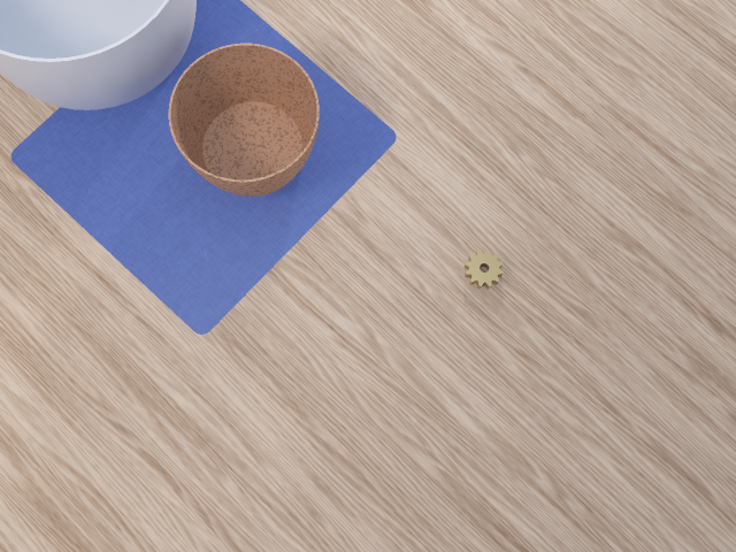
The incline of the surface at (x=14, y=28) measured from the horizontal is 0°.
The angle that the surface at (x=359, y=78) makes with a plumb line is 90°.
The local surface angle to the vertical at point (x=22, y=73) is 2°.
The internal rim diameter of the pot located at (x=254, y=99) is 14.1 centimetres.
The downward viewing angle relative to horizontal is 75°.
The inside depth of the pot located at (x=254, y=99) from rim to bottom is 9.2 centimetres.
